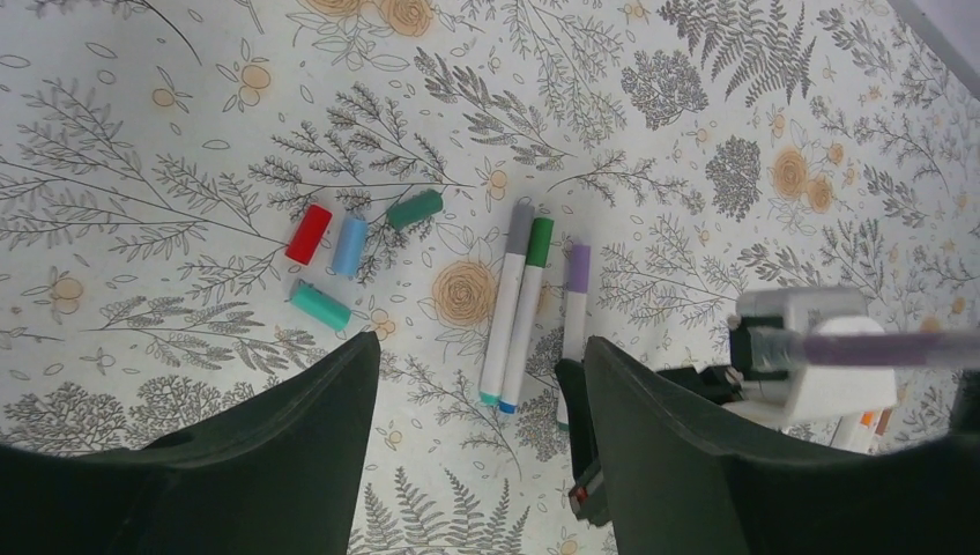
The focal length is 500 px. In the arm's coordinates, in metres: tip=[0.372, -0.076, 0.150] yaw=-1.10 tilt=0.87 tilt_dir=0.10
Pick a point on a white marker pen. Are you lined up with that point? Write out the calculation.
White marker pen: at (577, 295)
Going straight down, the gripper lands at: (387, 298)
Gap right in the image ≈ 0.120 m
Gap up in the image ≈ -0.003 m
Image right, in the arm's axes = (cos(yaw), sin(yaw)) = (cos(-1.10), sin(-1.10)) = (0.454, -0.891)
Image up, in the arm's axes = (-sin(yaw), cos(yaw)) = (0.891, 0.454)
Move = gap right · image right + gap up · image up = 0.120 · (0.454, -0.891) + (-0.003) · (0.891, 0.454) = (0.052, -0.108) m
Goal = tip + move = (0.372, -0.076) + (0.052, -0.108) = (0.424, -0.184) m
Distance to move = √(0.052² + (-0.108)²) = 0.120 m
Lined up (within 0.02 m)? 0.120 ≥ 0.02, so no
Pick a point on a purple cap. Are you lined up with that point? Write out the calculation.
Purple cap: at (580, 249)
Going straight down, the gripper lands at: (387, 298)
Gap right in the image ≈ 0.123 m
Gap up in the image ≈ 0.027 m
Image right, in the arm's axes = (cos(yaw), sin(yaw)) = (cos(-1.10), sin(-1.10)) = (0.454, -0.891)
Image up, in the arm's axes = (-sin(yaw), cos(yaw)) = (0.891, 0.454)
Move = gap right · image right + gap up · image up = 0.123 · (0.454, -0.891) + 0.027 · (0.891, 0.454) = (0.080, -0.097) m
Goal = tip + move = (0.372, -0.076) + (0.080, -0.097) = (0.452, -0.173) m
Distance to move = √(0.080² + (-0.097)²) = 0.126 m
Lined up (within 0.02 m)? 0.126 ≥ 0.02, so no
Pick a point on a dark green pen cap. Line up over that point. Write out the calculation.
Dark green pen cap: at (542, 226)
Going straight down, the gripper lands at: (387, 298)
Gap right in the image ≈ 0.093 m
Gap up in the image ≈ 0.041 m
Image right, in the arm's axes = (cos(yaw), sin(yaw)) = (cos(-1.10), sin(-1.10)) = (0.454, -0.891)
Image up, in the arm's axes = (-sin(yaw), cos(yaw)) = (0.891, 0.454)
Move = gap right · image right + gap up · image up = 0.093 · (0.454, -0.891) + 0.041 · (0.891, 0.454) = (0.079, -0.064) m
Goal = tip + move = (0.372, -0.076) + (0.079, -0.064) = (0.451, -0.140) m
Distance to move = √(0.079² + (-0.064)²) = 0.102 m
Already lined up (within 0.02 m)? 0.102 ≥ 0.02, so no
